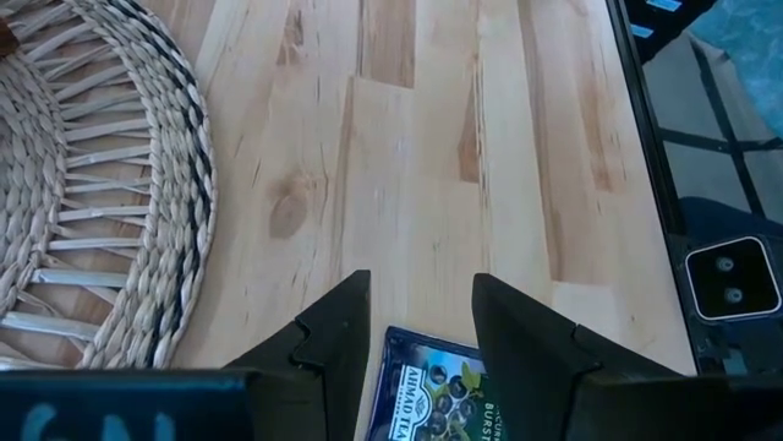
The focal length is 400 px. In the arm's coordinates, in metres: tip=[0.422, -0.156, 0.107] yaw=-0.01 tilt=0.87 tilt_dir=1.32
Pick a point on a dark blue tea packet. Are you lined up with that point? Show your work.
Dark blue tea packet: at (436, 406)
Spot straight below the gripper: (364, 352)
Offset right in the picture ~ 0.034 m
Offset up in the picture ~ -0.024 m
Picture right, in the arm's axes = (cos(yaw), sin(yaw)) = (cos(-0.01), sin(-0.01)) = (1.000, -0.010)
Picture up, in the arm's axes = (-sin(yaw), cos(yaw)) = (0.010, 1.000)
Move = offset right * picture right + offset up * picture up = 0.034 * (1.000, -0.010) + (-0.024) * (0.010, 1.000) = (0.034, -0.024) m
New position = tip + move = (0.422, -0.156) + (0.034, -0.024) = (0.456, -0.180) m
Length of the move = sqrt(0.034**2 + (-0.024)**2) = 0.042 m
Lined up (within 0.02 m)? 0.042 >= 0.02, so no
